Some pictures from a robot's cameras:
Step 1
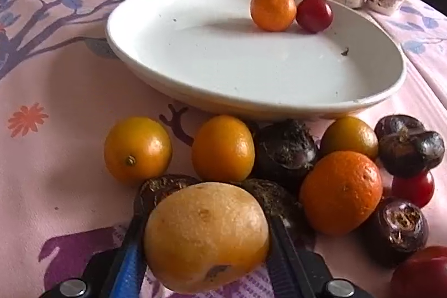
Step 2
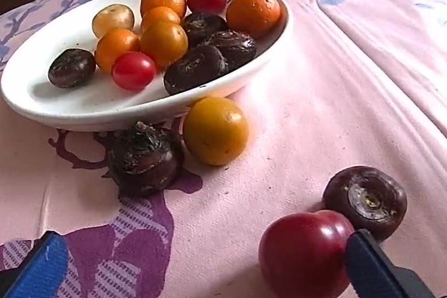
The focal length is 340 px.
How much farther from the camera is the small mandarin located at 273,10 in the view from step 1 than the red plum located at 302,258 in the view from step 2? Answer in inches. 7.5 inches
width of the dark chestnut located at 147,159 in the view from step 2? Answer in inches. about 1.6 inches
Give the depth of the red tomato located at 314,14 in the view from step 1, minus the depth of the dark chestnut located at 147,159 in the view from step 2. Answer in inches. 5.3 inches
